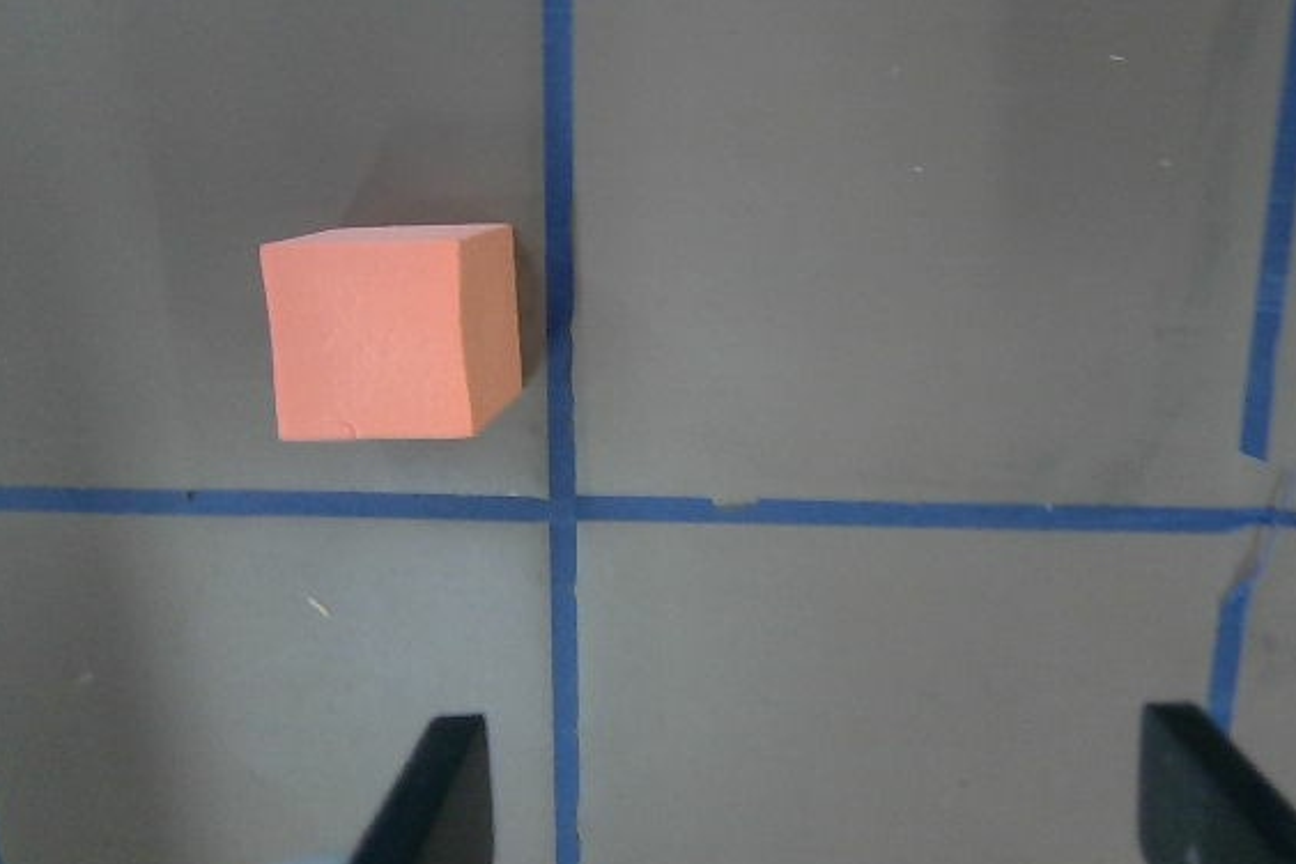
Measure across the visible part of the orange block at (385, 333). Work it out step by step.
Real span ≈ 7.7 cm
Edges: (271, 339), (516, 328)
Span in pixels = √((516 - 271)² + (339 - 328)²) = 245 px
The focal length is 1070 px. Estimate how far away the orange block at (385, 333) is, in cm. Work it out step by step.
Depth = focal length × real span / span in pixels = 1070 × 7.7 / 245 = 33.6 cm
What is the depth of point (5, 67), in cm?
36.5
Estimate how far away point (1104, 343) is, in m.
0.368
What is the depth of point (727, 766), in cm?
40.8
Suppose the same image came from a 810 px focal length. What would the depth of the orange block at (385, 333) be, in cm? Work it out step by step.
Depth = focal length × real span / span in pixels = 810 × 7.7 / 245 = 25.5 cm
